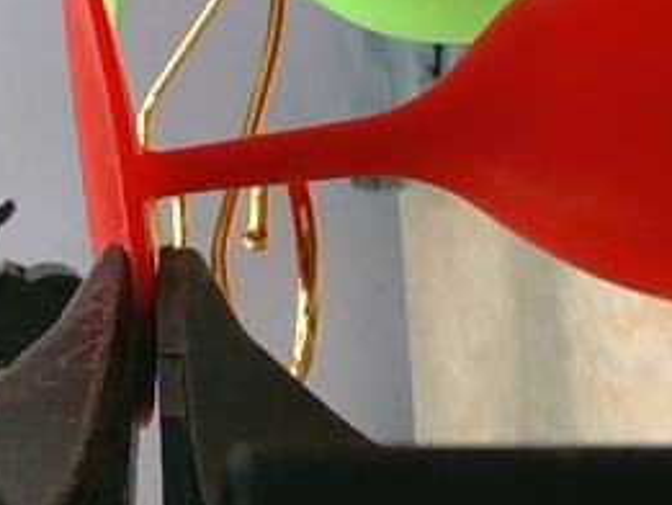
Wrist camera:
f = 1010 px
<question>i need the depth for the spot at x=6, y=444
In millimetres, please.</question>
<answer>77</answer>
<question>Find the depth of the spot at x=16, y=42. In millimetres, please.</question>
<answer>887</answer>
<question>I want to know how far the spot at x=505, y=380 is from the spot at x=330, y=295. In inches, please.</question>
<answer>9.4</answer>
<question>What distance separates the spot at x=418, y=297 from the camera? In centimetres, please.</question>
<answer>93.4</answer>
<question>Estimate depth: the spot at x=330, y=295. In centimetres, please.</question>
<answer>99.3</answer>
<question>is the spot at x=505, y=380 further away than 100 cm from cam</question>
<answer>no</answer>
